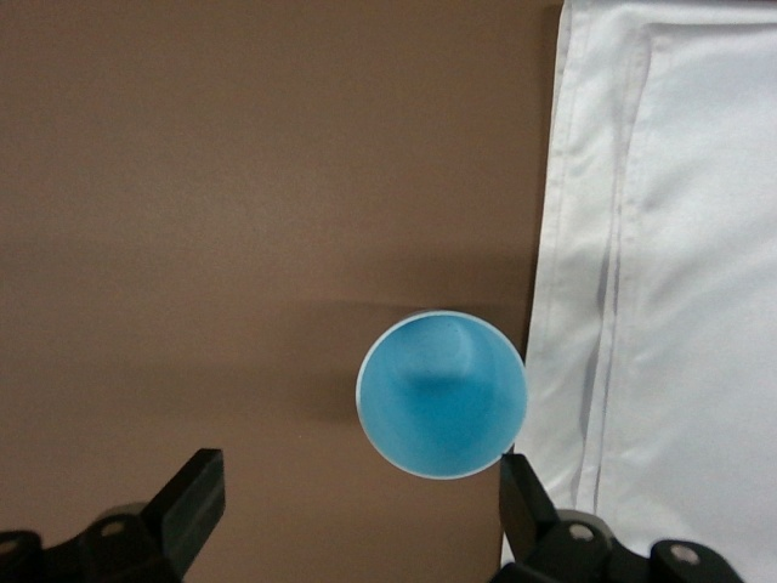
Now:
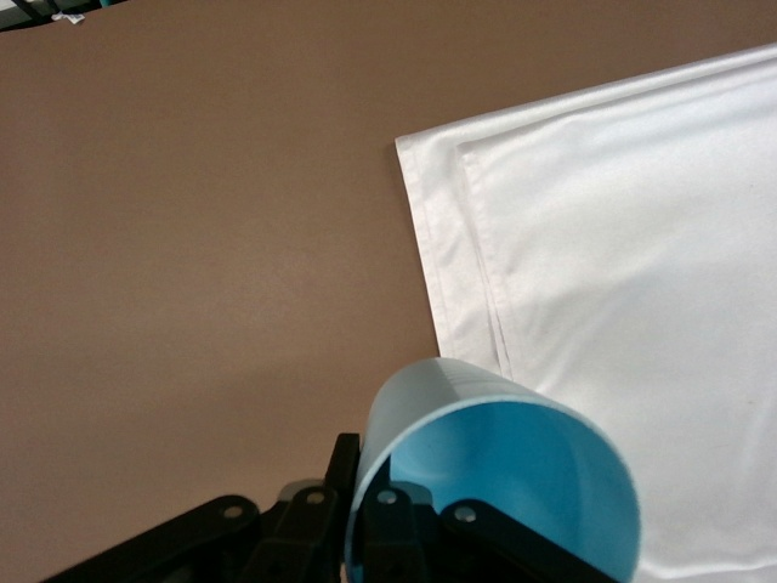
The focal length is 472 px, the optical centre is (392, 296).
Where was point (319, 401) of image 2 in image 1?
[366, 300]
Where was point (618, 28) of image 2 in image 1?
out of view
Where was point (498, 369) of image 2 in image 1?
[596, 321]
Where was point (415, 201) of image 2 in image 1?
[569, 82]
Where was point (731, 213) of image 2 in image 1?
out of view
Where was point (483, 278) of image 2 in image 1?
[616, 205]
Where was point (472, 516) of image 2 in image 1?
on the gripper
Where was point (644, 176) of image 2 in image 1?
out of view
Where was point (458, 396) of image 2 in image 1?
moved
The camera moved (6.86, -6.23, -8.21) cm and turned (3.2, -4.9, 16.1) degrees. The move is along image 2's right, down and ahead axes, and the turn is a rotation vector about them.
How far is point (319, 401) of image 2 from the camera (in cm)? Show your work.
Match in image 1: (366, 300)
Lens distortion: small
Without the rotation = (366, 300) rotated by (-3.2, 4.9, -16.1) degrees = (412, 327)
Parallax in x = 412 - 319 = 93 px
Pixels from centre = 412 - 392 = 20 px
Depth = (focal length * move right - pixels from centre * move ahead) / parallax = (472 * 6.86 - 20 * (-8.21)) / 93 = (3237.92 - (-164.2)) / 93 = 3402.12 / 93 = 36.6 cm
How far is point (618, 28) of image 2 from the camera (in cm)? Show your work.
Match in image 1: out of view, so can't triangulate
Depth ≈ 33.1 cm
